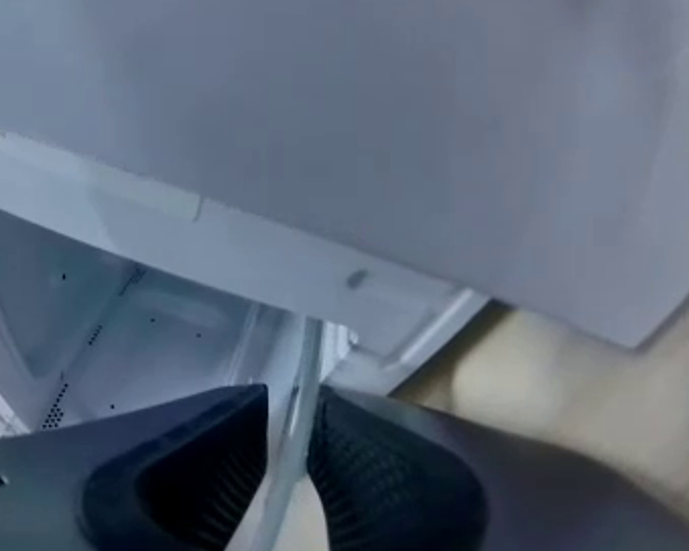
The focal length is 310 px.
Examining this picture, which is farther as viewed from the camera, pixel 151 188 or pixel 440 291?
pixel 440 291

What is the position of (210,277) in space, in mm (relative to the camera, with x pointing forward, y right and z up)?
(70, -32, -1)

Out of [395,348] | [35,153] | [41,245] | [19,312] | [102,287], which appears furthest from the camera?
[102,287]

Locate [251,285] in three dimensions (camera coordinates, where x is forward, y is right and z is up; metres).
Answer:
(0.072, -0.023, -0.003)

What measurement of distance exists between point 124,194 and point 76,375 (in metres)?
0.32

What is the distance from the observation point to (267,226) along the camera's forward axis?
6.2cm

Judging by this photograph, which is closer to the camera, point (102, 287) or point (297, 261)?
point (297, 261)

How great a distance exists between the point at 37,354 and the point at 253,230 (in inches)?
10.57

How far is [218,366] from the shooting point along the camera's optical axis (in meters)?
0.35

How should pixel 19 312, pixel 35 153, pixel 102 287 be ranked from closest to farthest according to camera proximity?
pixel 35 153
pixel 19 312
pixel 102 287

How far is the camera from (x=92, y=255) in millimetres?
263

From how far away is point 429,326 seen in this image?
3.41 inches

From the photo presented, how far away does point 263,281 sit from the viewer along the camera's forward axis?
0.07 m

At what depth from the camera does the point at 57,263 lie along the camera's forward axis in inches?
7.96

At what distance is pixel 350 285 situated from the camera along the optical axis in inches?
2.92

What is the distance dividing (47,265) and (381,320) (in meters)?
0.28

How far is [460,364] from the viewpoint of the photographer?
0.11 m

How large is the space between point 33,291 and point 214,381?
0.22 metres

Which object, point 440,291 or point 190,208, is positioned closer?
point 190,208

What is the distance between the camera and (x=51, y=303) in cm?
20.1

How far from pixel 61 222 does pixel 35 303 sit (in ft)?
0.70

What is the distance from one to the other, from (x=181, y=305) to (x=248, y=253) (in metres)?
0.37

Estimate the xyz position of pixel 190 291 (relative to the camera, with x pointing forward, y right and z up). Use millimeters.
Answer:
(393, -213, -26)
